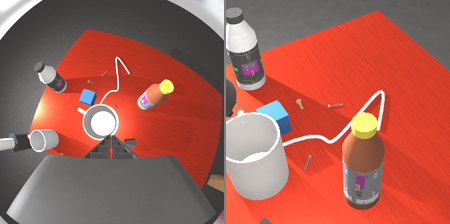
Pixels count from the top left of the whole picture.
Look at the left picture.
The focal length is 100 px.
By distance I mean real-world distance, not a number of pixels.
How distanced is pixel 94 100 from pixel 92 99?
28 millimetres

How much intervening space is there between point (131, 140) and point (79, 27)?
174.5cm

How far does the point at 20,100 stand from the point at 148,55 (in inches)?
59.39

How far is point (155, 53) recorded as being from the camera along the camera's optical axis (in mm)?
390

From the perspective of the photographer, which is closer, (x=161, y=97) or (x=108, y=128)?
(x=161, y=97)

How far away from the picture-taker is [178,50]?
112.7cm

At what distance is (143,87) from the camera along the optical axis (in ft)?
1.19

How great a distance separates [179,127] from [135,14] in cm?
209.8

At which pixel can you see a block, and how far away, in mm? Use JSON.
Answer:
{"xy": [130, 143], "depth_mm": 303}

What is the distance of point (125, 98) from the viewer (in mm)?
354

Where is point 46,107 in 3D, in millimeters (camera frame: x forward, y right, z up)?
(344, -255, 19)

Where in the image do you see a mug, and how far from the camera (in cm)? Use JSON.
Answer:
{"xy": [100, 121], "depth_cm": 33.6}

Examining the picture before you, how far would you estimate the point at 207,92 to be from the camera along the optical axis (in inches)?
14.60

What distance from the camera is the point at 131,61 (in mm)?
378

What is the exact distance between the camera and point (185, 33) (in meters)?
1.23

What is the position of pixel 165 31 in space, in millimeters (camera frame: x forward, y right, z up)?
(1187, 902, 1378)

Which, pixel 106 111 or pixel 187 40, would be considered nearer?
pixel 106 111

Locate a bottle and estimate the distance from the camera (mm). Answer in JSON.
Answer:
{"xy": [155, 95], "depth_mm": 221}

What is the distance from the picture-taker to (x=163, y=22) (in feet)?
4.05

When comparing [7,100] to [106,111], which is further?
[7,100]
